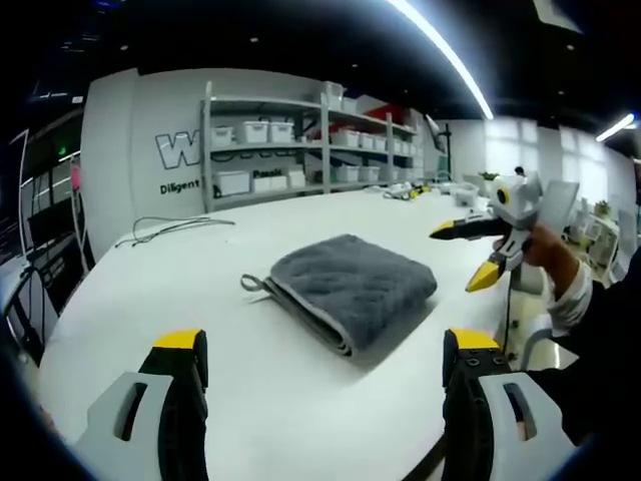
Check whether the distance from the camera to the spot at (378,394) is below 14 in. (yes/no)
yes

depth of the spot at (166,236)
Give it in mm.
645

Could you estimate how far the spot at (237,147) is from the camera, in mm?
1961

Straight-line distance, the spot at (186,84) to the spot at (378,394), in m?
3.282

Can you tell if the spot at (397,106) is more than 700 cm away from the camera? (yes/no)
no

